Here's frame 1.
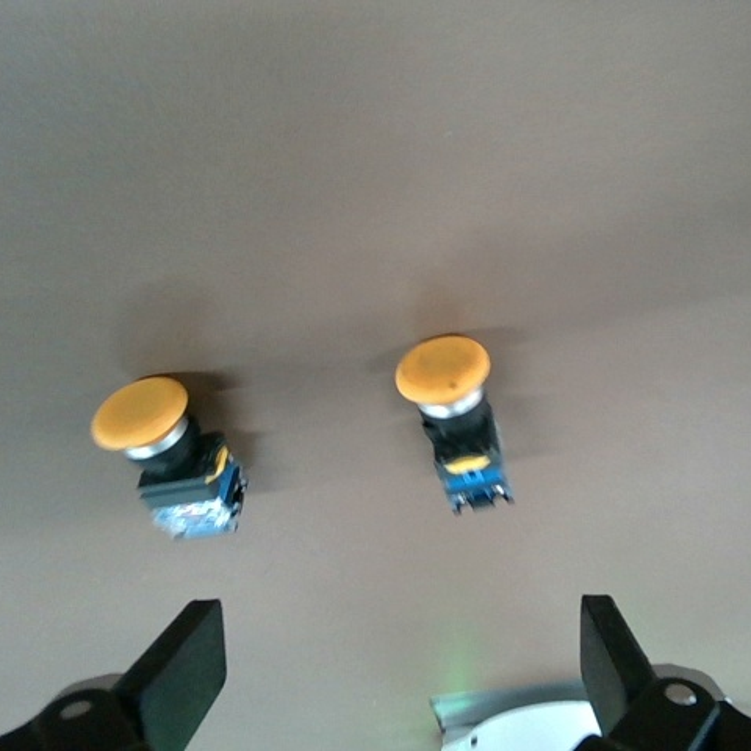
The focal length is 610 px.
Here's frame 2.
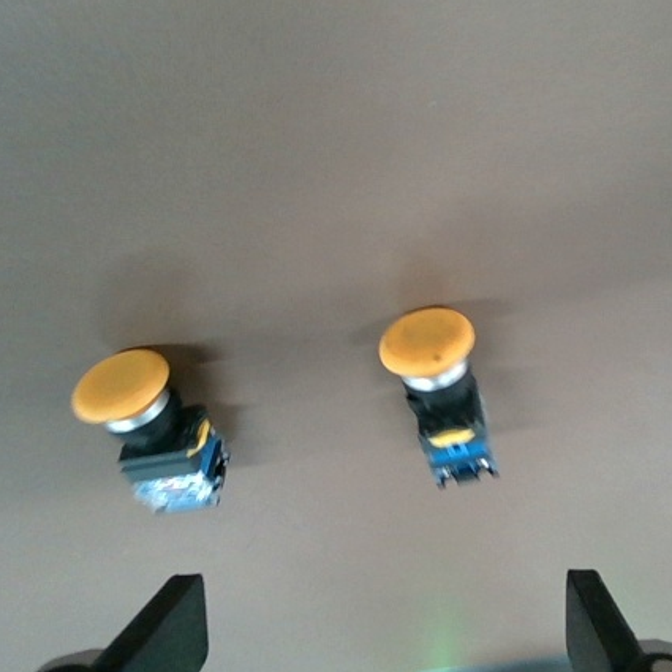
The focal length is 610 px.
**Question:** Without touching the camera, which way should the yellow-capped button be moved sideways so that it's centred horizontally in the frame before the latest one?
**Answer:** Right.

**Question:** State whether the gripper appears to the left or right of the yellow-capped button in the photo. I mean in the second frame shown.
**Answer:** Right.

